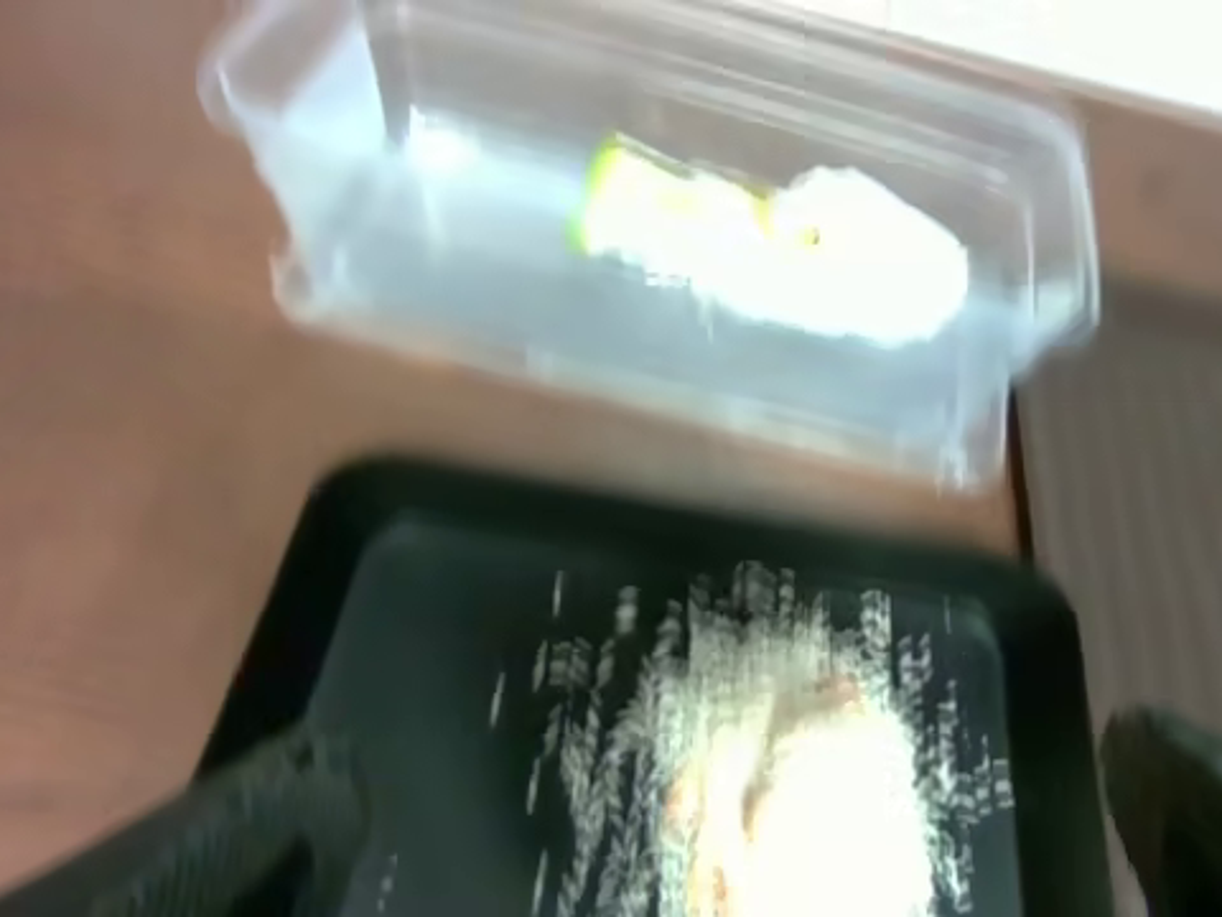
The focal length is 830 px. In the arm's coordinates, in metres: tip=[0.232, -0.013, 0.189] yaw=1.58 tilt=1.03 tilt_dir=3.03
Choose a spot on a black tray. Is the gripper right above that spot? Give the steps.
Black tray: pixel (454, 569)
Going straight down, the gripper lands at: (598, 893)
Gap right in the image: about -0.061 m
Gap up in the image: about 0.105 m
Image right, in the arm's axes = (cos(yaw), sin(yaw)) = (cos(1.58), sin(1.58)) = (-0.009, 1.000)
Image up, in the arm's axes = (-sin(yaw), cos(yaw)) = (-1.000, -0.009)
Move = gap right * image right + gap up * image up = -0.061 * (-0.009, 1.000) + 0.105 * (-1.000, -0.009) = (-0.104, -0.062) m
New position = tip + move = (0.232, -0.013) + (-0.104, -0.062) = (0.128, -0.075) m
Distance to move = sqrt((-0.104)^2 + (-0.062)^2) = 0.121 m
Lined up (within 0.02 m)? 0.121 >= 0.02, so no
